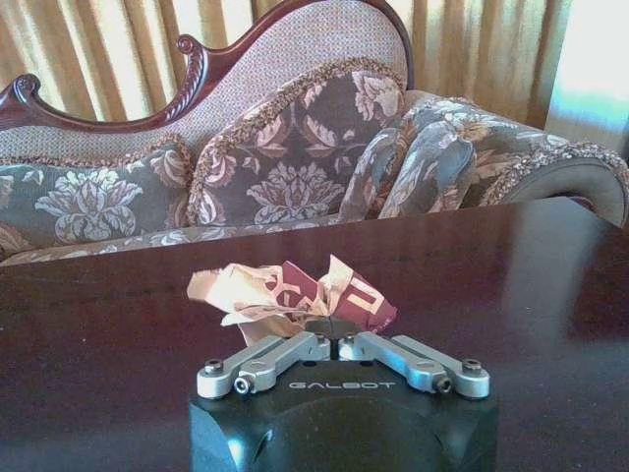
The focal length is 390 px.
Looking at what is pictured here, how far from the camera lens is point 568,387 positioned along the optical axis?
208 millimetres

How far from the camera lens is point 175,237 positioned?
3.947 feet

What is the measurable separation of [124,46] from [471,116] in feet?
5.093

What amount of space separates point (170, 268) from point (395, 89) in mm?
1096

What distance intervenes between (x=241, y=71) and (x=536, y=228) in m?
1.255

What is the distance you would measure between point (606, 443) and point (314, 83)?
1168 mm

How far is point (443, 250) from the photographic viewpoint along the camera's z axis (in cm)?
33.6

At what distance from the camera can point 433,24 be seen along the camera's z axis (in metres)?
1.909

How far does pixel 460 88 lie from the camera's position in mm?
2054

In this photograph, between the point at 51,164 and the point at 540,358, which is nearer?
the point at 540,358

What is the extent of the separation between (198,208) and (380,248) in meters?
1.025

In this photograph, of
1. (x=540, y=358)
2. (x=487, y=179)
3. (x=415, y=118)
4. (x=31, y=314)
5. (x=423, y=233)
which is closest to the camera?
(x=540, y=358)

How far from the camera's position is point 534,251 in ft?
1.058

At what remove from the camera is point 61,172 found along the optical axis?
1.223 meters

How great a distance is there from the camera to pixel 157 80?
5.984ft

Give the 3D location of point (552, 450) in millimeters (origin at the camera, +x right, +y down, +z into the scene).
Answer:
(114, 100, 180)

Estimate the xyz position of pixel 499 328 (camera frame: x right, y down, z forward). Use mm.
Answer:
(123, 59, 249)

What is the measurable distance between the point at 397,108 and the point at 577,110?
930mm

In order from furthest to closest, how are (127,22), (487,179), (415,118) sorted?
(127,22), (415,118), (487,179)

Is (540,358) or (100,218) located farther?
(100,218)

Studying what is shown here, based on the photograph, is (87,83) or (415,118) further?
(87,83)

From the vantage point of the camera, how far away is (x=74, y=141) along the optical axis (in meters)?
1.358

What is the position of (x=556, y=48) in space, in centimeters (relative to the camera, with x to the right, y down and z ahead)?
(128.6, -99.3, 199.5)
